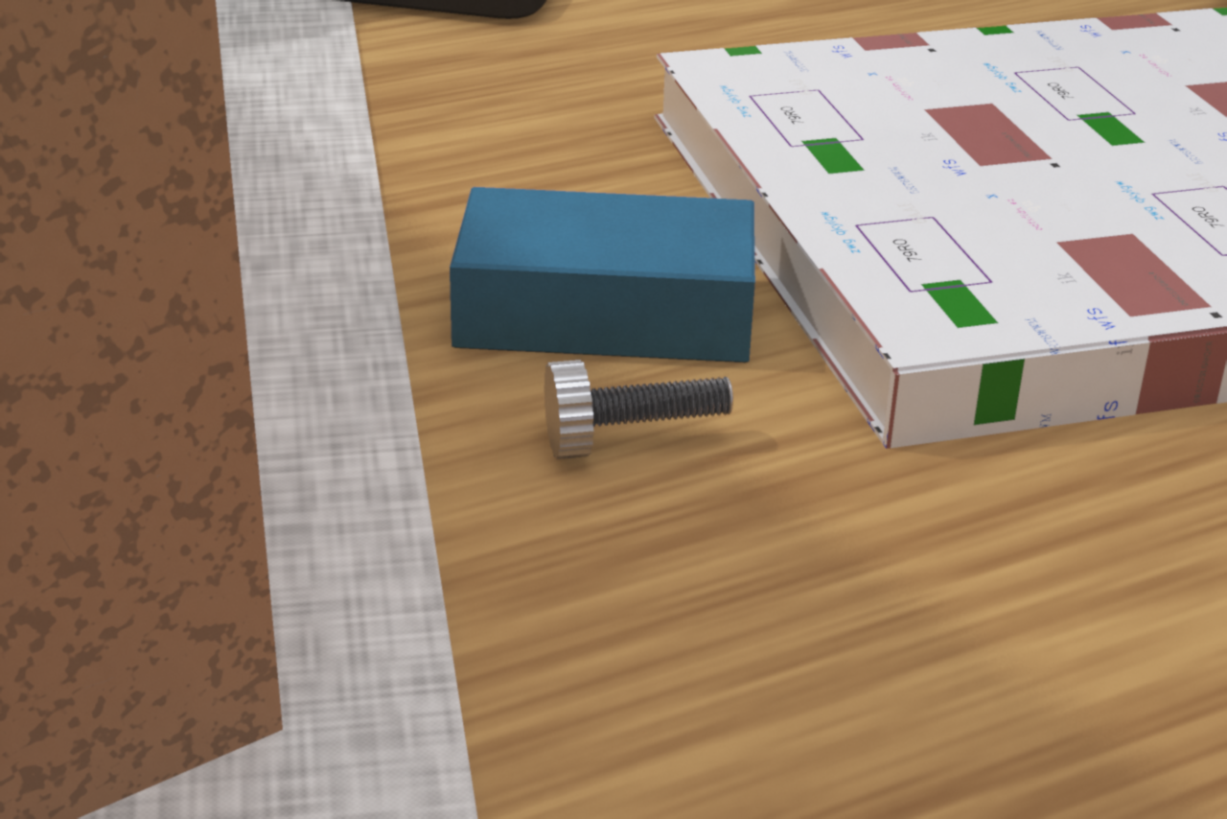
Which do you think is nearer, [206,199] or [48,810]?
[206,199]

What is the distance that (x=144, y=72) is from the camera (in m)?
0.239

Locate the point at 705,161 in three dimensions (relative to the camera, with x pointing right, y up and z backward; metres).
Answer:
(0.023, 0.063, -0.485)

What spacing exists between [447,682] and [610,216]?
13.9 centimetres

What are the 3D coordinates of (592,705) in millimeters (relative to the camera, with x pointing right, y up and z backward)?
(-3, -49, -316)

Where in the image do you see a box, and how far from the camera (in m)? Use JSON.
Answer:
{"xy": [604, 274], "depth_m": 0.400}

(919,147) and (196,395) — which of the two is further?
(919,147)

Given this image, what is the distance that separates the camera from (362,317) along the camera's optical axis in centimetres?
41.9

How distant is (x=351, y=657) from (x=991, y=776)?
10.8cm

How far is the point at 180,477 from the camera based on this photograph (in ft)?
0.890

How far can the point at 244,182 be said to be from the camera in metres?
0.474

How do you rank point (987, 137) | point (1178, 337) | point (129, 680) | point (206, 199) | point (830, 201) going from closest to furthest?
point (206, 199), point (129, 680), point (1178, 337), point (830, 201), point (987, 137)

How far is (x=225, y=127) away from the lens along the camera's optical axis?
25.0 centimetres

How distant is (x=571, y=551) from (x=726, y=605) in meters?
0.032

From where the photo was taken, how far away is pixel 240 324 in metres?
0.265

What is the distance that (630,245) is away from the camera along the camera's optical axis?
0.410m

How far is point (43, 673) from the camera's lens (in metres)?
0.272
